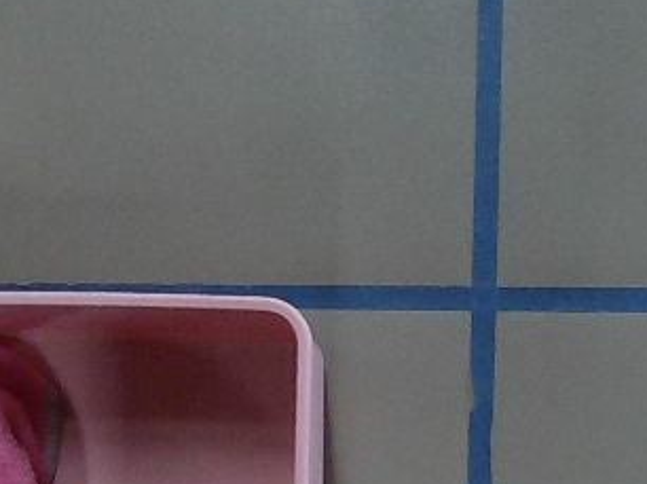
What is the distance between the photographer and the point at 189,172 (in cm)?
42.2

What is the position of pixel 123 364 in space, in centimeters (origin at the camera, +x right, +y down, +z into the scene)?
(-8.4, 5.2, 41.5)

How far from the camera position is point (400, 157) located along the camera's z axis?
0.41m

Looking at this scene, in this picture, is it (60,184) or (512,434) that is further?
(60,184)

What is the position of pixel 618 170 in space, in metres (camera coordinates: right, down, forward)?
(0.122, -0.030, 0.402)

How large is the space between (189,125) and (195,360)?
9.9cm

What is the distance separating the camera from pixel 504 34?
0.41 meters

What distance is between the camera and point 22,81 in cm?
43.4

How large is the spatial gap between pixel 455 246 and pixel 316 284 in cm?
6.0

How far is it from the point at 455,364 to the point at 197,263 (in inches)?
4.59

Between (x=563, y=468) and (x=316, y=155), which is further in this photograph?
(x=316, y=155)

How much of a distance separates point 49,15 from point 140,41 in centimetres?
4.1

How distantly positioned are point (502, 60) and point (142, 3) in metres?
0.15

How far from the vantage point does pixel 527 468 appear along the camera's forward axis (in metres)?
0.39

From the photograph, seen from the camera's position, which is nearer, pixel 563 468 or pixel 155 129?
pixel 563 468

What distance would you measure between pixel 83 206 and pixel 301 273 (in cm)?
9.7

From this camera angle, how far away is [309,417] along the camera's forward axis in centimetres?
30.6

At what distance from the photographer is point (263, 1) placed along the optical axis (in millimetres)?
427

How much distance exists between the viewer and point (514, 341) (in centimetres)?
39.8

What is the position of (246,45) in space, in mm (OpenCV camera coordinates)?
(-32, -82, 425)

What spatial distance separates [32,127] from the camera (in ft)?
1.42
